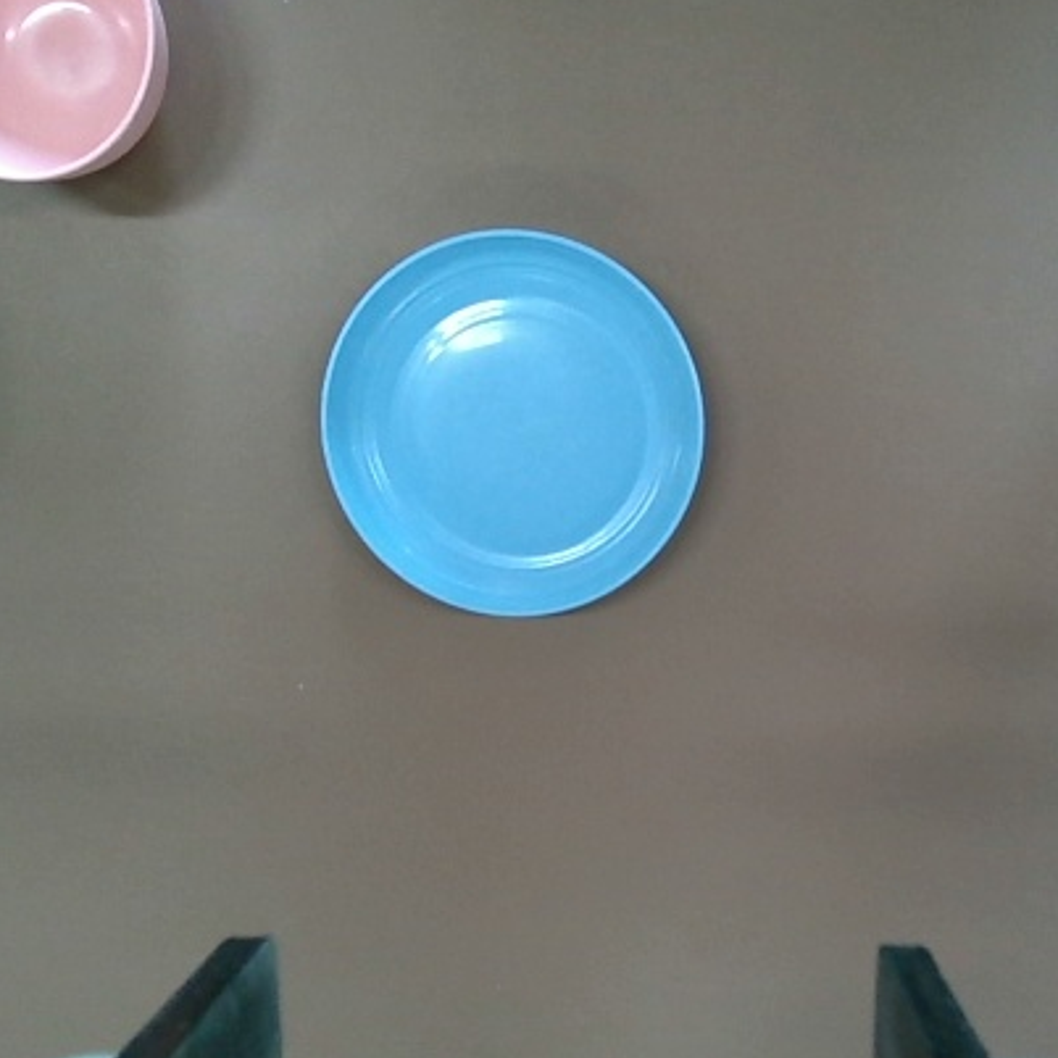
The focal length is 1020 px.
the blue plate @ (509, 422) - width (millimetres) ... 203
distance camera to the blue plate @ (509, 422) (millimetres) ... 549
